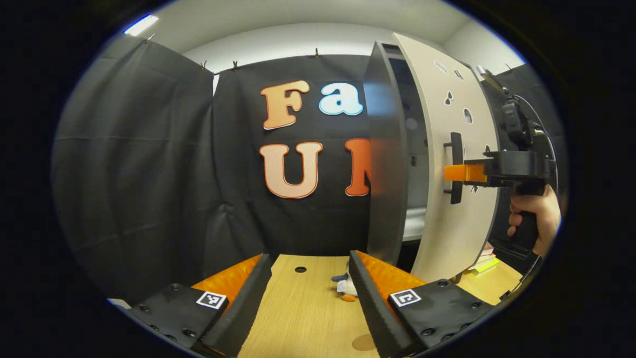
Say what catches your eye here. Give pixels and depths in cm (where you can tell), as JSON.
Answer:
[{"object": "dark-sided cabinet", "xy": [386, 158], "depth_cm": 49.2}, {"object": "round brown coaster", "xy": [364, 343]}, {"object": "light wooden counter", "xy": [298, 315]}, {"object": "small soft toy", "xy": [345, 285], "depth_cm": 51.3}, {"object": "pale shelf", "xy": [414, 226]}, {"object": "handle", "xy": [456, 147]}]

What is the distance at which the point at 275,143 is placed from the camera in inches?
35.50

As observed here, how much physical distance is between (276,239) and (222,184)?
47.8 centimetres

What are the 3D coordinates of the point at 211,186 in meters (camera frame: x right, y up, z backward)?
(-0.573, -0.049, -0.812)

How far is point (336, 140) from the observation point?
0.861 m

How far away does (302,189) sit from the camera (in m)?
0.890

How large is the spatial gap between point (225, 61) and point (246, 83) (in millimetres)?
372

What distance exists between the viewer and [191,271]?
0.551 metres

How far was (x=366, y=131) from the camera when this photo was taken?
846mm

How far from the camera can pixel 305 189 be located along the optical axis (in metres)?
0.887

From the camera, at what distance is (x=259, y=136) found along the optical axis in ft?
2.990

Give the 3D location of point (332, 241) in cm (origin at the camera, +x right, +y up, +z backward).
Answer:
(8.1, -38.7, -89.8)

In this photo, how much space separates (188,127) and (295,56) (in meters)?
0.836

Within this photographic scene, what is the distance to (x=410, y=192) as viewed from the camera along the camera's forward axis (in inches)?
26.09

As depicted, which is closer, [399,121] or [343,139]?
[399,121]

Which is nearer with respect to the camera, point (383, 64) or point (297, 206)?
point (383, 64)

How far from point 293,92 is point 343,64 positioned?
0.399 m
